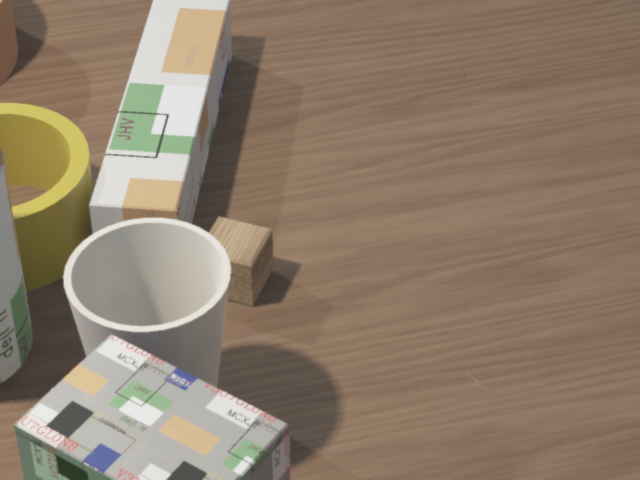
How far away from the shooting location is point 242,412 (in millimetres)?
643

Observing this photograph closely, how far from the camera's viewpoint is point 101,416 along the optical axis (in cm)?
64.2

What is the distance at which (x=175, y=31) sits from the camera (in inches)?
36.39

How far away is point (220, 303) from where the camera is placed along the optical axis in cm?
70.2

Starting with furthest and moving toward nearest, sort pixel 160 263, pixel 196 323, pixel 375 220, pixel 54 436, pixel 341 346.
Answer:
pixel 375 220
pixel 341 346
pixel 160 263
pixel 196 323
pixel 54 436

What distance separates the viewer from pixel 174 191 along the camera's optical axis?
2.698 ft

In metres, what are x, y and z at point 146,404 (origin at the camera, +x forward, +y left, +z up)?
(0.646, 0.067, -0.064)

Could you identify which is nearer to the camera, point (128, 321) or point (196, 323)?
point (196, 323)

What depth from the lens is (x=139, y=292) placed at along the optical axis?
0.76 m

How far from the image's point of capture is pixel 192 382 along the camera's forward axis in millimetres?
655

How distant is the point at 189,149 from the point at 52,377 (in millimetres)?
141

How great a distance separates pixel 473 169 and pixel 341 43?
0.14m

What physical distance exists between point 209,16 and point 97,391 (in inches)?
13.37

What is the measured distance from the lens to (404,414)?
76.6cm

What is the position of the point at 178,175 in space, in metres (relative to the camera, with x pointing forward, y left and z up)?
(0.831, 0.071, 0.032)

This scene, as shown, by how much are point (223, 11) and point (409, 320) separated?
0.762 ft

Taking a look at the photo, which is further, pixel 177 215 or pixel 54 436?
pixel 177 215

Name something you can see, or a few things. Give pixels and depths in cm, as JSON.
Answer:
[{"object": "cup", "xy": [153, 292], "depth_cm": 75.6}]
